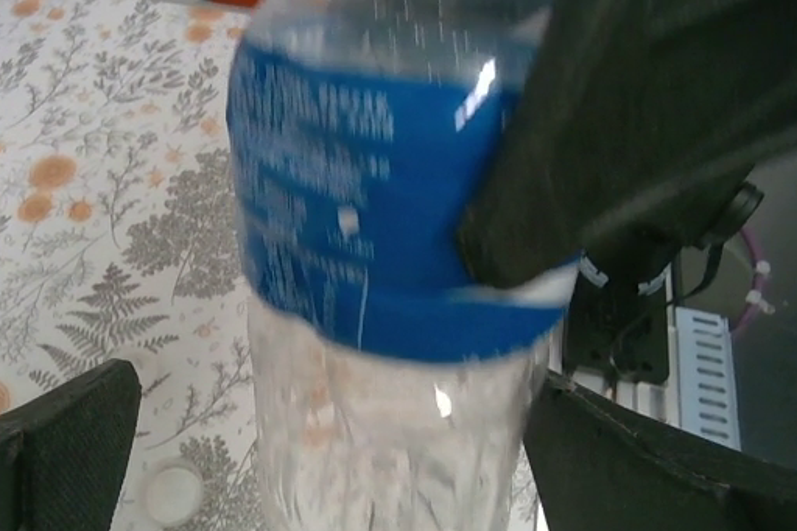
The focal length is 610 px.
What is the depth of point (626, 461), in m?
0.093
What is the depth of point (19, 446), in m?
0.092
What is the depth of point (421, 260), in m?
0.089
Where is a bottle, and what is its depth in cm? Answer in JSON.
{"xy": [379, 69], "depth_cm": 8.2}
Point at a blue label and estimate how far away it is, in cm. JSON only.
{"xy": [358, 170], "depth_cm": 8.6}
